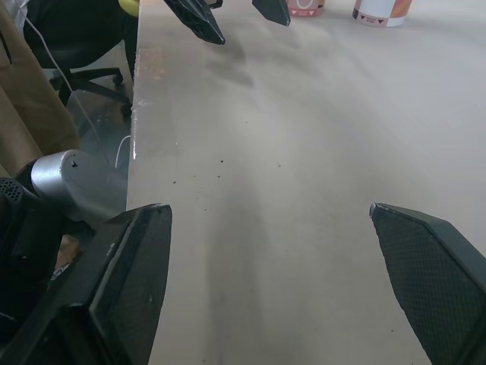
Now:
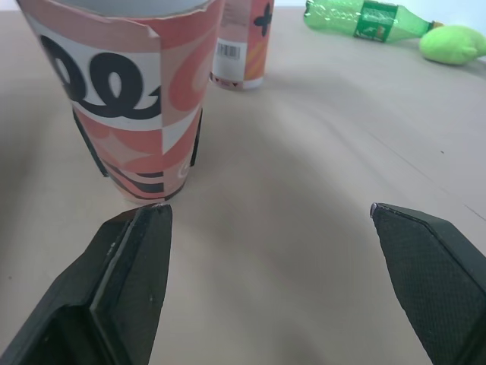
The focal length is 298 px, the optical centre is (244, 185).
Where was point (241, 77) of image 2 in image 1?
[388, 14]
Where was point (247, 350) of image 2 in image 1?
[443, 171]
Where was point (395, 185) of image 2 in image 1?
out of view
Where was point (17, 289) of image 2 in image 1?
[259, 123]
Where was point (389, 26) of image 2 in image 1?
out of view
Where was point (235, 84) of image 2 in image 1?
[380, 21]
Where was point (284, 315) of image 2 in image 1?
[468, 160]
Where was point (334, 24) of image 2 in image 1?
out of view
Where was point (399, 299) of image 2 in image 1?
on the gripper
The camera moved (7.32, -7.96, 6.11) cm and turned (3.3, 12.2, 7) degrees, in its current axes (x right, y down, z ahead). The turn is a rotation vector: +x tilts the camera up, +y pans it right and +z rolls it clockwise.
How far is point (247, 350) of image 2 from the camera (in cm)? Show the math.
Same point in image 1: (443, 171)
Lens distortion: small
Corrected for the turn = (443, 171) rotated by (-3.3, -12.2, -7) degrees = (360, 171)
Shift in y = 171 - 350 = -179 px
Pixels from centre = 171 - 185 = -14 px
Depth = (focal length · move down - pixels from centre · move ahead) / shift = (298 · (-7.96) - (-14) · 6.11) / (-179) = (-2372.08 - (-85.54)) / (-179) = -2286.54 / (-179) = 12.8 cm
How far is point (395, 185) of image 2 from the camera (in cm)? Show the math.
Same point in image 1: out of view, so can't triangulate
Estimated depth ≈ 22.7 cm
